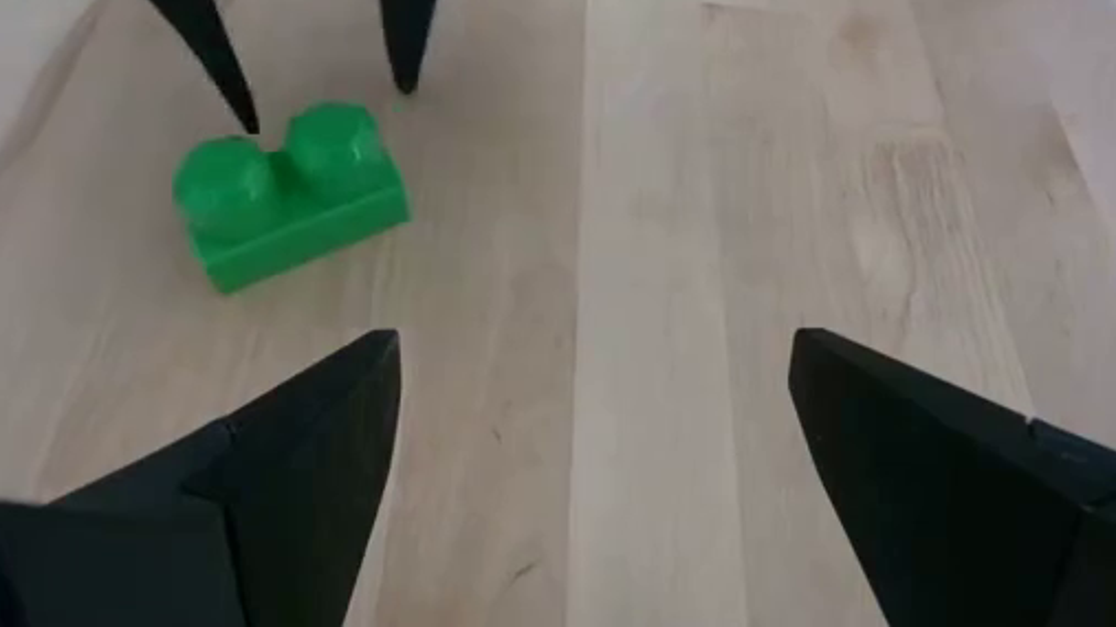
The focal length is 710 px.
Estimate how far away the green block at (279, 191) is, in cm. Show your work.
Real span ≈ 5.8 cm
Endpoints: (189, 228), (383, 150)
Span in the image = √((383 − 189)² + (228 − 150)²) = 209 px
Depth = focal length × real span ÷ span in the image = 710 × 5.8 ÷ 209 = 19.7 cm
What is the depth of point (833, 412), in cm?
9.3
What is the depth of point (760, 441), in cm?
20.1
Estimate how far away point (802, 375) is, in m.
0.10
